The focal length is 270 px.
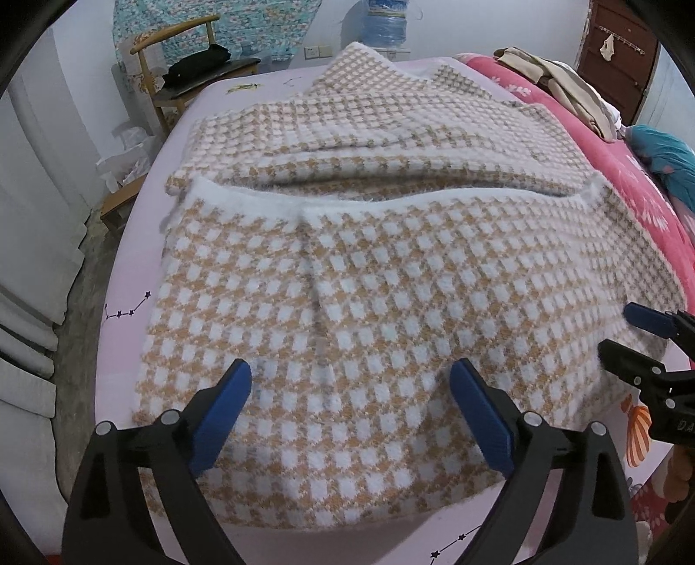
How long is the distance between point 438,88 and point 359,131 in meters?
0.218

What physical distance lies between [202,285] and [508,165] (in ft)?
0.708

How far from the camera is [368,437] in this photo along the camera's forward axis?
102mm

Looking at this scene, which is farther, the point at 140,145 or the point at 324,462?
the point at 140,145

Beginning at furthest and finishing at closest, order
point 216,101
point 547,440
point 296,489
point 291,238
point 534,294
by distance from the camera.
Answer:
point 216,101, point 291,238, point 534,294, point 296,489, point 547,440

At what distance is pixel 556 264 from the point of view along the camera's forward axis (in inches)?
4.60

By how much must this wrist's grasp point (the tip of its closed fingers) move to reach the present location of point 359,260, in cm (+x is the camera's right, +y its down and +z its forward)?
(0.7, -5.1, 0.4)

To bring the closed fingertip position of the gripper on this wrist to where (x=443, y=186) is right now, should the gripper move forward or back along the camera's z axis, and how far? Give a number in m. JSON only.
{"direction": "forward", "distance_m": 0.025}

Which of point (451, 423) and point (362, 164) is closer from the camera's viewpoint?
point (451, 423)

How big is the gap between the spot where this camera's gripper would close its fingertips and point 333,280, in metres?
0.041

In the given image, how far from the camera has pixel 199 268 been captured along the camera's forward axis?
0.127m

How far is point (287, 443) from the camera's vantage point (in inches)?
3.97

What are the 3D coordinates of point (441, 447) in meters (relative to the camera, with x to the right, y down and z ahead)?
(0.039, 0.064, 0.092)

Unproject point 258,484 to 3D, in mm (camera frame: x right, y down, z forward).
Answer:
(-36, 78, 84)

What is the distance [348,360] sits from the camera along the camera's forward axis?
0.384 ft

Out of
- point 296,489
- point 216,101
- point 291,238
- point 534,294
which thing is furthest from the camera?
point 216,101

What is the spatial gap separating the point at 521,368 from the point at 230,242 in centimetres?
15.9

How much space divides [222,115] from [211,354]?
214 millimetres

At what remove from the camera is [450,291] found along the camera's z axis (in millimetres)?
117

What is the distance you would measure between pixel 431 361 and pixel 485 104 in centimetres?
29.5

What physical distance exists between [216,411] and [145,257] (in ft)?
0.521

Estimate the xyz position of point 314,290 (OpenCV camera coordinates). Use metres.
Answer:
(-0.016, -0.001, 0.133)

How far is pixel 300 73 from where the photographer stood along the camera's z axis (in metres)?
0.365

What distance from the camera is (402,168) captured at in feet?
0.491

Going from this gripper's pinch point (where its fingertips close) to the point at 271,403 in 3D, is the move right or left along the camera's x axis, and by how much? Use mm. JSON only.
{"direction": "left", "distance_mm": 34}

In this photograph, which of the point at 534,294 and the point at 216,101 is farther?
the point at 216,101

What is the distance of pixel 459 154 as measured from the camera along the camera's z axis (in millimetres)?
156
